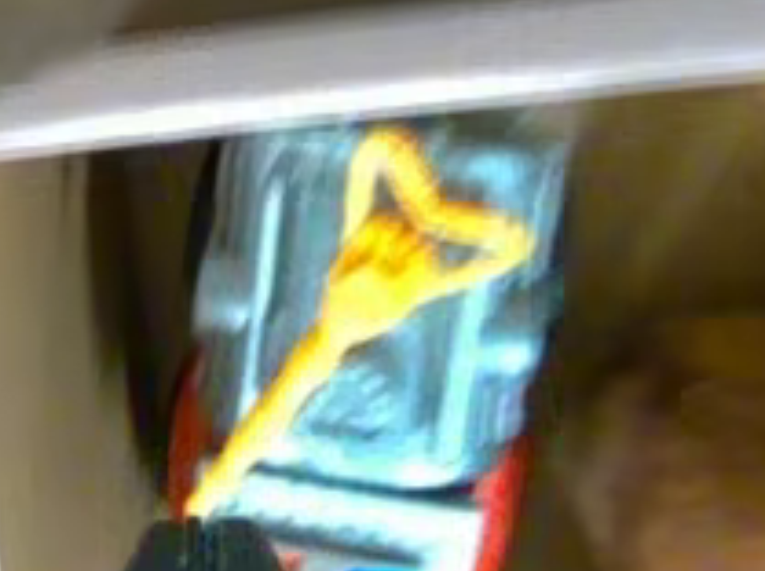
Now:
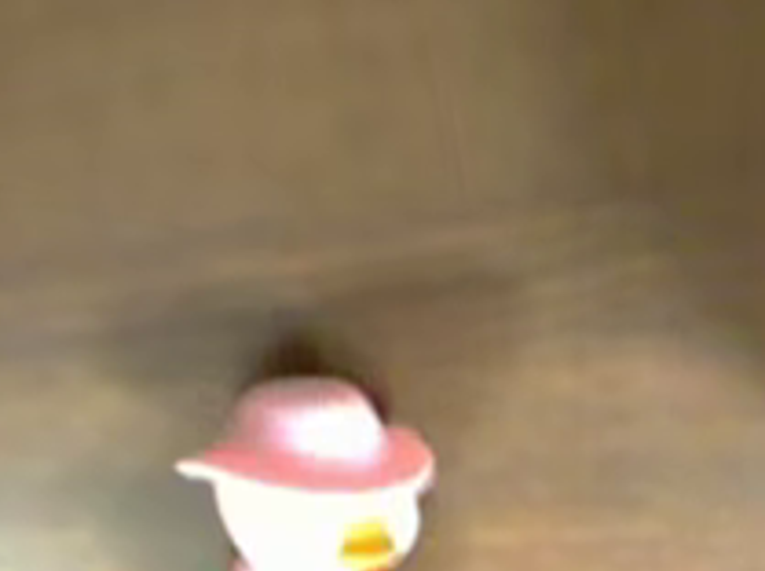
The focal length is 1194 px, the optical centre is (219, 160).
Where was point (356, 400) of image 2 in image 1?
out of view
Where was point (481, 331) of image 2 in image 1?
out of view
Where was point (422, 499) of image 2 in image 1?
out of view
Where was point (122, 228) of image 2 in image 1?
out of view
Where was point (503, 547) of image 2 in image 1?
out of view
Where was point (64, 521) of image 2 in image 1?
out of view
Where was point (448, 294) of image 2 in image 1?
out of view
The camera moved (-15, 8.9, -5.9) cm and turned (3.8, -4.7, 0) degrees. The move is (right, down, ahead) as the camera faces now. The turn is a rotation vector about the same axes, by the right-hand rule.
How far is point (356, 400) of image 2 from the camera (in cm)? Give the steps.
Same point in image 1: out of view, so can't triangulate
Depth by eye: about 32.1 cm
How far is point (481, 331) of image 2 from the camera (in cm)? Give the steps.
Same point in image 1: out of view, so can't triangulate
Depth by eye: about 33.5 cm
